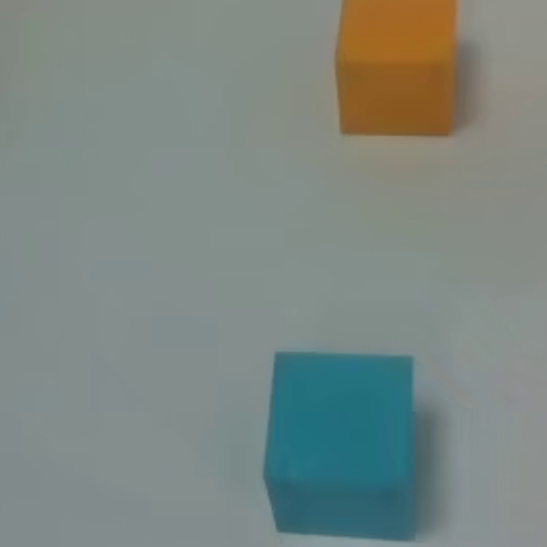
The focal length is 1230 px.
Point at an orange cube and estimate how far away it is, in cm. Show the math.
Pixel: (397, 56)
Endpoints: (336, 57), (455, 57)
Apparent size = 455 - 336 = 119 px
Real size: about 4.1 cm
Depth = focal length * real size / apparent size = 1230 * 4.1 / 119 = 42.4 cm
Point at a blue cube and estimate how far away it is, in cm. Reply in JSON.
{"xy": [338, 443], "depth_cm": 35.3}
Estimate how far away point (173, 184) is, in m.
0.47
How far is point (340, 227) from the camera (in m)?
0.45
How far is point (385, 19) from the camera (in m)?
0.44
